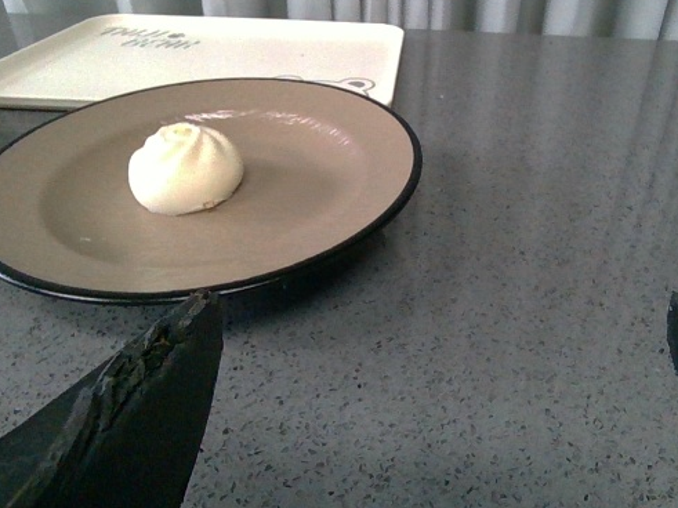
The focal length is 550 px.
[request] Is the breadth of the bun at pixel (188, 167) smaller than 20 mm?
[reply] no
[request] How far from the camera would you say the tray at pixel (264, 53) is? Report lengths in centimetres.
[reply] ~60.4 cm
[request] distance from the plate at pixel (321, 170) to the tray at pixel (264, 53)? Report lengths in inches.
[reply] ~13.0 in
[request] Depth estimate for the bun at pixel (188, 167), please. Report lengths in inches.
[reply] ~10.8 in
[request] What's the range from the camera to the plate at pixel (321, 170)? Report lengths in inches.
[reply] ~12.6 in
